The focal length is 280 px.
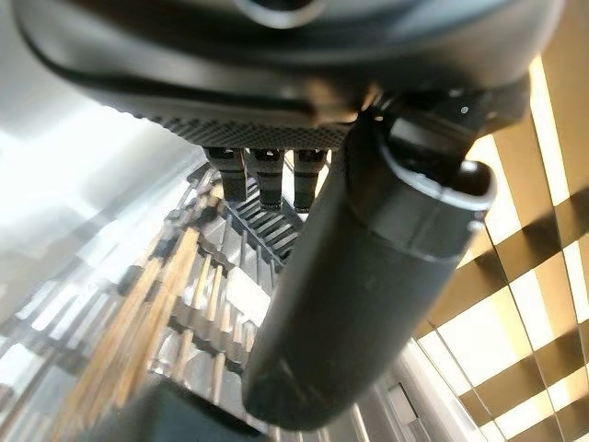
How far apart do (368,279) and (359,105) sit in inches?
1.31

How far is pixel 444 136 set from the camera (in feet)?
0.163

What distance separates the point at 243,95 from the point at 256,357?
0.214 ft

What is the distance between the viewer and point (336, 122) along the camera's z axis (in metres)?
0.067

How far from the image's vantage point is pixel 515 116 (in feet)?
0.174

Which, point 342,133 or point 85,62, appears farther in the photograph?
point 342,133

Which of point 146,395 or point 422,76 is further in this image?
point 146,395

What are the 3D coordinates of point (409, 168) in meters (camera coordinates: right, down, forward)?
(0.019, -0.012, 0.051)

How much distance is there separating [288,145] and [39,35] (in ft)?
0.192

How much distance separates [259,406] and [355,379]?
0.106 feet

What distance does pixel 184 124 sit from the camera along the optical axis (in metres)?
0.069

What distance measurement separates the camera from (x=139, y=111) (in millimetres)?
61

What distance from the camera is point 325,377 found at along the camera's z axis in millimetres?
65

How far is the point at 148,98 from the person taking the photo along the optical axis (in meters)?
0.053

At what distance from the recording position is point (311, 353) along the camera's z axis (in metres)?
0.063

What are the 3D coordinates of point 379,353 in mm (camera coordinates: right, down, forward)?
(16, 26, 60)

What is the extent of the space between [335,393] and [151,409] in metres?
0.051

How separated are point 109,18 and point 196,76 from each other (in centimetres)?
1.3

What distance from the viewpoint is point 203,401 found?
3.54 inches

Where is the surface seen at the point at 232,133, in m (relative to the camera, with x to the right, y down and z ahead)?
(-0.021, -0.028, 0.079)

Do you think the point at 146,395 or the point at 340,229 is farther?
the point at 146,395
